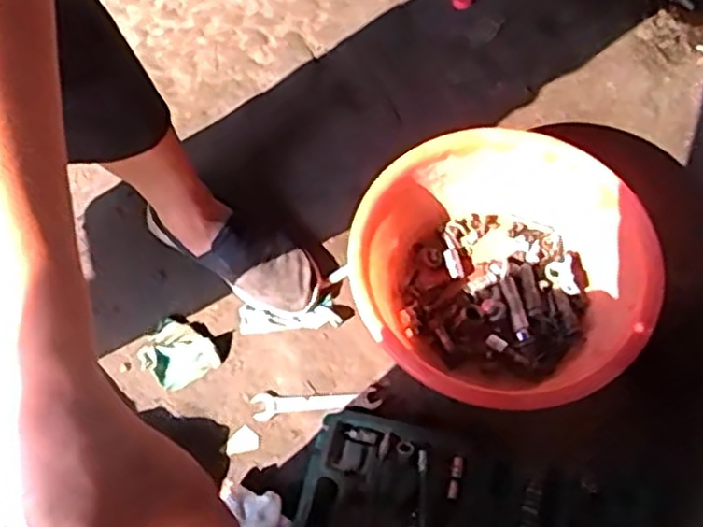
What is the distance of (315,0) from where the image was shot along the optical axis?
4.130 ft

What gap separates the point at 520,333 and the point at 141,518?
68.1cm

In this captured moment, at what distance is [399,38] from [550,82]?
258mm

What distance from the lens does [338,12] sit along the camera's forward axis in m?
1.250

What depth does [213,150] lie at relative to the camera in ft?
3.631

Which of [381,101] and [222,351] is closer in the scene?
[222,351]

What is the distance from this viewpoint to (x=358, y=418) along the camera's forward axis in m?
0.877

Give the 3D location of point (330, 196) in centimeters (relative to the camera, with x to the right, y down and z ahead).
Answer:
(-3.2, -9.8, 106.1)

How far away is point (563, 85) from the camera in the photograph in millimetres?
1165

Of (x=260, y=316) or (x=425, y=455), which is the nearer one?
(x=425, y=455)

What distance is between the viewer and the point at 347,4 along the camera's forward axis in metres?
1.258

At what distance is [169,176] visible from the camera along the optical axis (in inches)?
33.71

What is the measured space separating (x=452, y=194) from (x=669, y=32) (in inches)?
21.19

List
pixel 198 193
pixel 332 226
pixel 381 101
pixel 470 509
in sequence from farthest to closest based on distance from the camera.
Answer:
pixel 381 101 > pixel 332 226 > pixel 198 193 > pixel 470 509

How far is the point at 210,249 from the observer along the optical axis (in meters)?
0.958

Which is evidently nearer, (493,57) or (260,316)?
(260,316)

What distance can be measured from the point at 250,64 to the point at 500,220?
490 millimetres

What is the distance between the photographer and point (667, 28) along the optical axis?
1.224m

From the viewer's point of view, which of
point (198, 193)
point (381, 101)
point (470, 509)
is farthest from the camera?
point (381, 101)

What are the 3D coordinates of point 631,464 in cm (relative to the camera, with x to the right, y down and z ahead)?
(33.0, 23.7, 85.2)

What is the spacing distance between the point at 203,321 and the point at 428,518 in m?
0.388

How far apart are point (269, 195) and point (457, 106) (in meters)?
0.332

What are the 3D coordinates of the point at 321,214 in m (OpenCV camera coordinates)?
(-0.043, -0.071, 1.051)
